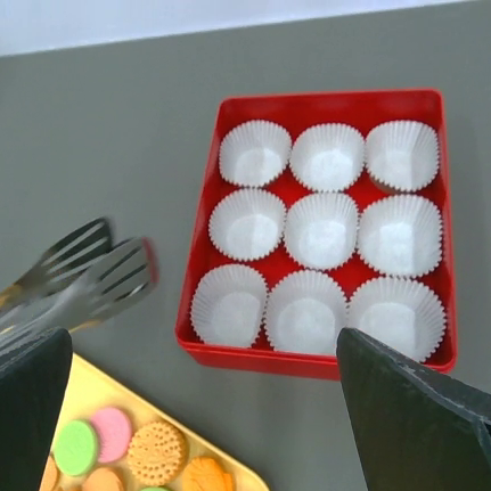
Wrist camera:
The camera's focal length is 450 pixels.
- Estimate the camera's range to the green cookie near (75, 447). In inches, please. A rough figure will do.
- around 14 in
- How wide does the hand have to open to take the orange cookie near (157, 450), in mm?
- around 48 mm
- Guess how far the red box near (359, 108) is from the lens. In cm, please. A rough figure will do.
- around 42 cm
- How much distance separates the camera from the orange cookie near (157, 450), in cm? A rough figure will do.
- around 35 cm
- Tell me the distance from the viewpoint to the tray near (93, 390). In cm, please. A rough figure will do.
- around 40 cm
